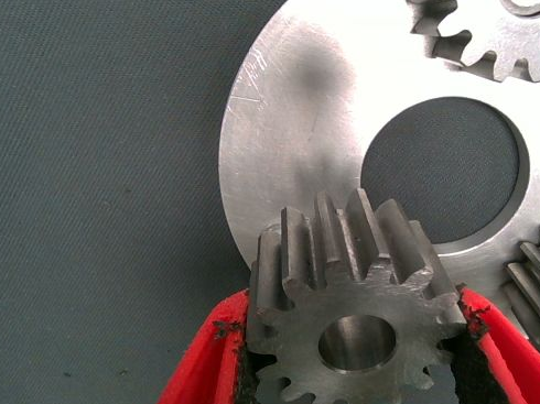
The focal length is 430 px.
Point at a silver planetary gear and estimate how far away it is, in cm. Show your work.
Location: (354, 296)
Edge pixels: (247, 345), (440, 265)
Size in pixels = √((440 - 247)² + (345 - 265)²) = 209 px
Physical size ≈ 4.0 cm
Depth = focal length · physical size / size in pixels = 430 · 4.0 / 209 = 8.2 cm
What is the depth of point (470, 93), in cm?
11.8
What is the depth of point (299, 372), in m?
0.084
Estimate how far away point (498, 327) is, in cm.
7.6
